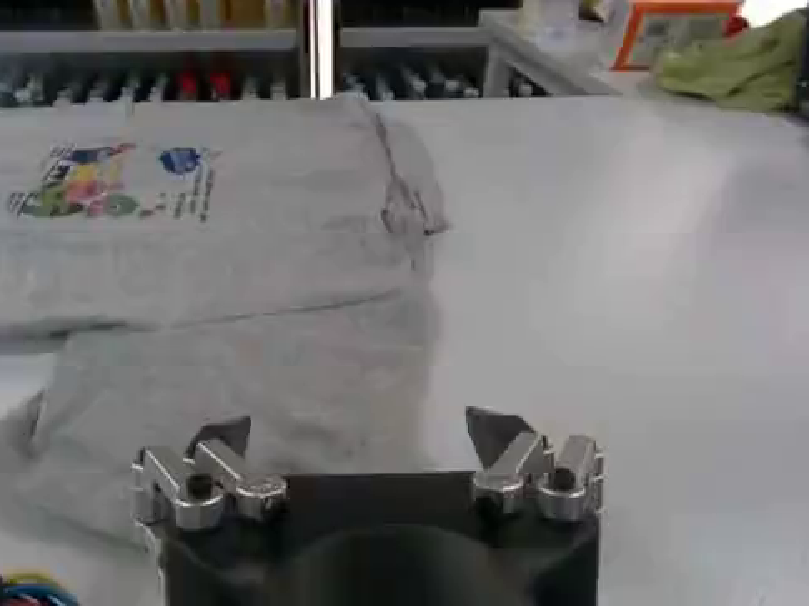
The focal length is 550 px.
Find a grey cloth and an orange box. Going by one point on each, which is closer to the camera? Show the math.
Grey cloth: at (7, 222), depth: about 38.9 cm
Orange box: at (655, 22), depth: about 73.4 cm
Depths: 38.9 < 73.4
Closer: grey cloth
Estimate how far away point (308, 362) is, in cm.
28.3
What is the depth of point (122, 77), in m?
1.435
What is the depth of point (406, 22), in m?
1.257
